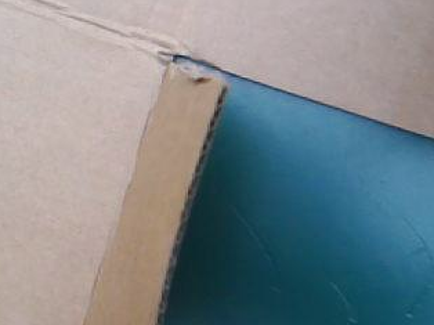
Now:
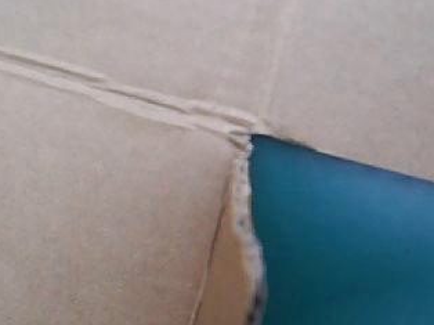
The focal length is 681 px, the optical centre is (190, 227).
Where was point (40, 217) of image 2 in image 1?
[15, 113]
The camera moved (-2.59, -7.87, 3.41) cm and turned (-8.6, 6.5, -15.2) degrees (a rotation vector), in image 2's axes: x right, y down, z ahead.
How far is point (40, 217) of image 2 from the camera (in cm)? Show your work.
In image 1: (15, 113)
Lens distortion: small
Corrected for the turn = (15, 113) rotated by (8.6, -6.5, 15.2) degrees = (-25, -57)
Parallax in y = -57 - 217 = -274 px
Pixels from centre = -57 - 227 = -284 px
Depth = (focal length * move down - pixels from centre * move ahead) / parallax = (681 * (-7.87) - (-284) * 3.41) / (-274) = (-5359.47 - (-968.44)) / (-274) = -4391.03 / (-274) = 16.0 cm
